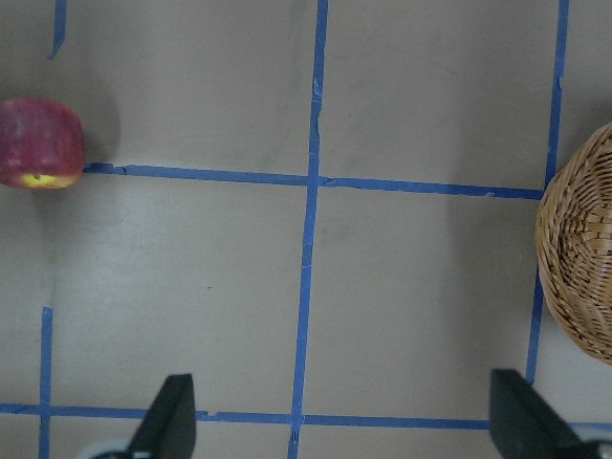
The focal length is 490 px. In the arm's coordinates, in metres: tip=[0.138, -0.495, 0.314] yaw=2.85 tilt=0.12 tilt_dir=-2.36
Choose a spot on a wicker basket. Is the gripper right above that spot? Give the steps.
Wicker basket: at (586, 222)
Spot straight below the gripper: (297, 266)
Offset right in the image ≈ 0.284 m
Offset up in the image ≈ 0.036 m
Image right, in the arm's axes = (cos(yaw), sin(yaw)) = (cos(2.85), sin(2.85)) = (-0.958, 0.287)
Image up, in the arm's axes = (-sin(yaw), cos(yaw)) = (-0.287, -0.958)
Move = offset right × image right + offset up × image up = 0.284 × (-0.958, 0.287) + 0.036 × (-0.287, -0.958) = (-0.282, 0.047) m
Target = tip + move = (0.138, -0.495) + (-0.282, 0.047) = (-0.144, -0.448) m
Distance to move = √((-0.282)² + 0.047²) = 0.286 m
Lined up (within 0.02 m)? 0.286 ≥ 0.02, so no
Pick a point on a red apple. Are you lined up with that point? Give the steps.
Red apple: at (34, 134)
Spot straight below the gripper: (297, 266)
Offset right in the image ≈ -0.216 m
Offset up in the image ≈ 0.123 m
Image right, in the arm's axes = (cos(yaw), sin(yaw)) = (cos(2.85), sin(2.85)) = (-0.958, 0.287)
Image up, in the arm's axes = (-sin(yaw), cos(yaw)) = (-0.287, -0.958)
Move = offset right × image right + offset up × image up = -0.216 × (-0.958, 0.287) + 0.123 × (-0.287, -0.958) = (0.172, -0.180) m
Target = tip + move = (0.138, -0.495) + (0.172, -0.180) = (0.310, -0.675) m
Distance to move = √(0.172² + (-0.180)²) = 0.249 m
Lined up (within 0.02 m)? 0.249 ≥ 0.02, so no
